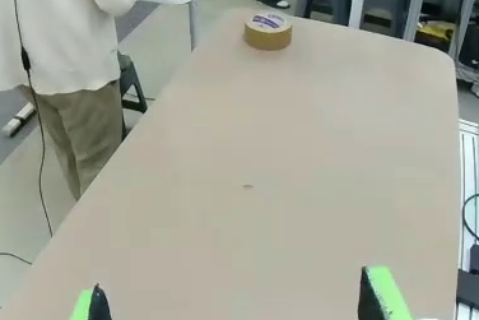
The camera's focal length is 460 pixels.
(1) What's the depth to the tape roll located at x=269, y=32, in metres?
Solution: 0.988 m
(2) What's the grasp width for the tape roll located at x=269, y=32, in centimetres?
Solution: 10.4 cm
